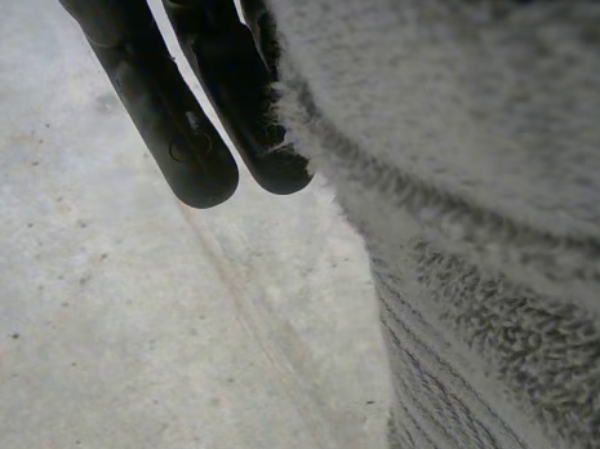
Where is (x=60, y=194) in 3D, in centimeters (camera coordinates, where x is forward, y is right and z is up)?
(80.5, -36.8, 4.7)

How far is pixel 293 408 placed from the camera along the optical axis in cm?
67.3

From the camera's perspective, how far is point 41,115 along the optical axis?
34.33 inches

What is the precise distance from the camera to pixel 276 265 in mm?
761

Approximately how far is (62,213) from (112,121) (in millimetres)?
181

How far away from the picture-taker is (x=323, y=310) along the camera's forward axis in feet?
2.40

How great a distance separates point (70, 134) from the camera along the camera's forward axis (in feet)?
2.81

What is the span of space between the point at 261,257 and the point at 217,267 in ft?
0.21

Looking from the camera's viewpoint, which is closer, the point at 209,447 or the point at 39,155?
the point at 209,447

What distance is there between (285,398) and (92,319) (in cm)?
28.4

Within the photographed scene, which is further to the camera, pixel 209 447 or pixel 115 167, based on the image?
pixel 115 167

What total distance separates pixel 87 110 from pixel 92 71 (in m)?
0.09

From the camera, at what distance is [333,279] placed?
2.474 feet

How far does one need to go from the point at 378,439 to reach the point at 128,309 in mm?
380

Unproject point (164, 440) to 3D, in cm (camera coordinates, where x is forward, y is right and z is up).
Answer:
(65.0, -16.6, -26.6)

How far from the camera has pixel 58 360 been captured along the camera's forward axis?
69.1cm

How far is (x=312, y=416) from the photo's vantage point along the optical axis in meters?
0.67

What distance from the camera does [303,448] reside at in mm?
652

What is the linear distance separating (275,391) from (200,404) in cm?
9.6

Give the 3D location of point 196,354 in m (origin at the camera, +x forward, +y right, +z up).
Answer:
(0.698, -0.137, -0.173)
